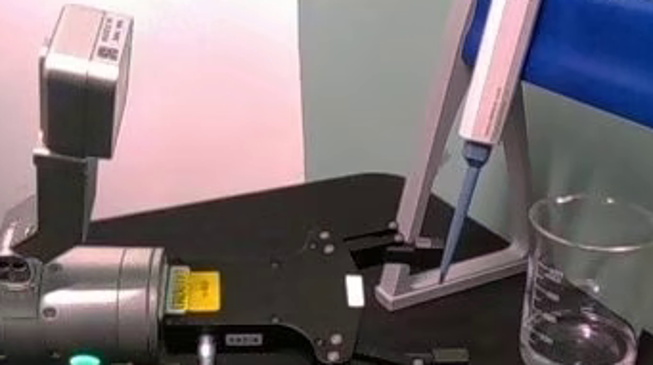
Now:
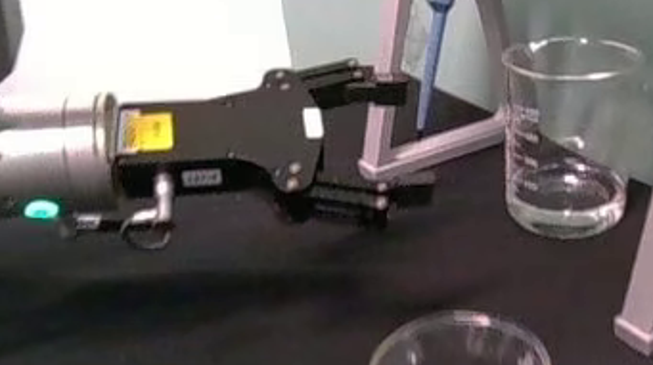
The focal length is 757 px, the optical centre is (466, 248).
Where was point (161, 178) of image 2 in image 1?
[205, 340]
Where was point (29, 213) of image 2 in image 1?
[73, 363]
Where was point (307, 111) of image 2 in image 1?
[350, 278]
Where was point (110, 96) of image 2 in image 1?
[162, 256]
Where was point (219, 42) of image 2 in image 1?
[235, 128]
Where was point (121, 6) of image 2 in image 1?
[145, 88]
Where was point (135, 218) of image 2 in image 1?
out of view
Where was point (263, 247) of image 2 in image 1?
out of view
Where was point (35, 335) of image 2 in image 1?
out of view
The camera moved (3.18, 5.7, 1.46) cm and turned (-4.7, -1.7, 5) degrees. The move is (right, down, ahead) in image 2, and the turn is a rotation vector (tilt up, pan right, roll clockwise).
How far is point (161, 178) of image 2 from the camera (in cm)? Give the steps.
Match in image 1: (205, 340)
Lens distortion: small
Corrected for the turn = (205, 340) rotated by (4.7, 1.7, -5) degrees = (238, 298)
Shift in y = 298 - 178 = 120 px
Pixels from centre = 298 - 248 = 50 px
Depth = (focal length * move down - pixels from centre * move ahead) / shift = (757 * 5.7 - 50 * 1.46) / 120 = (4314.9 - 73) / 120 = 4241.9 / 120 = 35.3 cm
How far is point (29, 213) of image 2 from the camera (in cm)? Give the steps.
Match in image 1: (73, 363)
Lens distortion: small
Corrected for the turn = (73, 363) rotated by (4.7, 1.7, -5) degrees = (114, 331)
Shift in y = 331 - 213 = 118 px
Pixels from centre = 331 - 248 = 83 px
Depth = (focal length * move down - pixels from centre * move ahead) / shift = (757 * 5.7 - 83 * 1.46) / 118 = (4314.9 - 121.18) / 118 = 4193.72 / 118 = 35.5 cm
